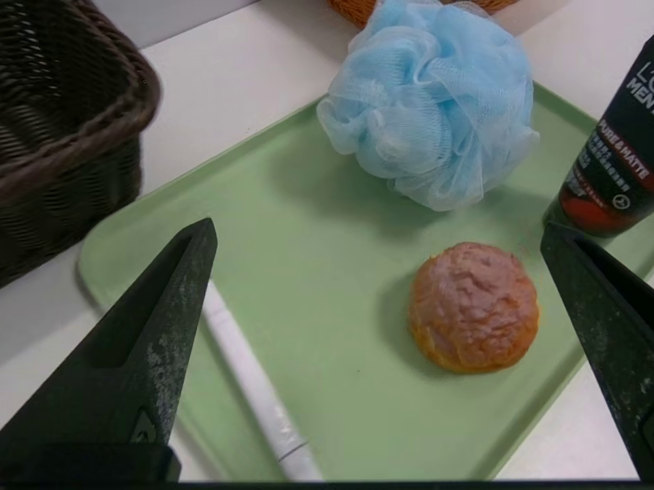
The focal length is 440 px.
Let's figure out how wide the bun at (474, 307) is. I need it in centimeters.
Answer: The bun at (474, 307): about 6.9 centimeters.
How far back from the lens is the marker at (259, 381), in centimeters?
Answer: Somewhere near 23.7 centimeters.
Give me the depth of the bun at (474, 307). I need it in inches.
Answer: Around 8.7 inches.
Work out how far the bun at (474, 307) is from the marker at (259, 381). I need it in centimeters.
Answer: About 12.0 centimeters, straight-line.
